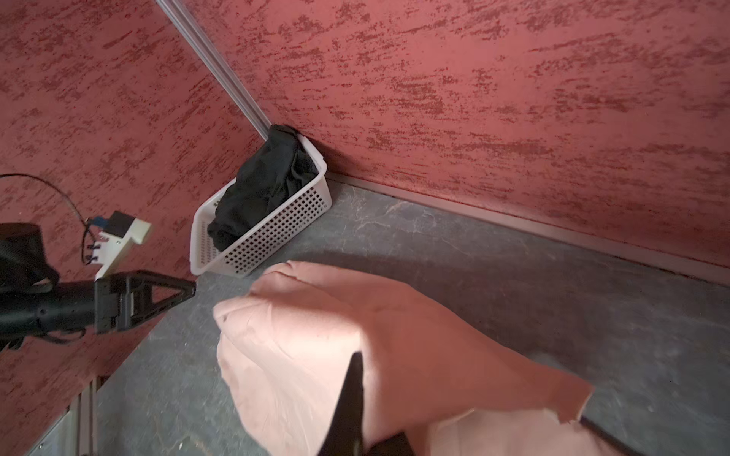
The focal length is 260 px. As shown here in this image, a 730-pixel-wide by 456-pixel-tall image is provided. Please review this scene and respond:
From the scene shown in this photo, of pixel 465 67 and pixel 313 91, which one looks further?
pixel 313 91

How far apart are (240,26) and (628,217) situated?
0.678 meters

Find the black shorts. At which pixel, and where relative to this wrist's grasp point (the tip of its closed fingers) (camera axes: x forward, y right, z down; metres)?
[265, 185], offset (0.546, -0.237, -0.134)

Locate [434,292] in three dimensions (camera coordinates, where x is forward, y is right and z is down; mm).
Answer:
(394, 113, 102)

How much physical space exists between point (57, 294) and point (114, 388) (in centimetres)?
42.7

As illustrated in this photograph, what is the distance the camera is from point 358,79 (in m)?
0.404

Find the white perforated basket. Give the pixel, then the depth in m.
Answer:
(276,237), 0.580 m

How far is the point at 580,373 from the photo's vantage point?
273 mm

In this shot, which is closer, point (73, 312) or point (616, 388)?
point (616, 388)

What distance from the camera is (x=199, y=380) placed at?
1.614 feet

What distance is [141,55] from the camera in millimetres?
560

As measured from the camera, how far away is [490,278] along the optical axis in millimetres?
368

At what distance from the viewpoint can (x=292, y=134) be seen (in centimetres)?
66.1

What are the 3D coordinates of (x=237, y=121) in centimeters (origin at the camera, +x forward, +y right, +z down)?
(72.7, -35.0, -26.5)

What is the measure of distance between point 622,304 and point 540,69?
0.261 m

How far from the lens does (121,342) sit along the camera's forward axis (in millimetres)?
665

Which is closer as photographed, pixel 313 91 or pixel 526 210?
pixel 526 210

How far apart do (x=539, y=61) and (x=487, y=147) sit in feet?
0.395

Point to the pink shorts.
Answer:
(315, 335)

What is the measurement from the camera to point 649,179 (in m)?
0.261
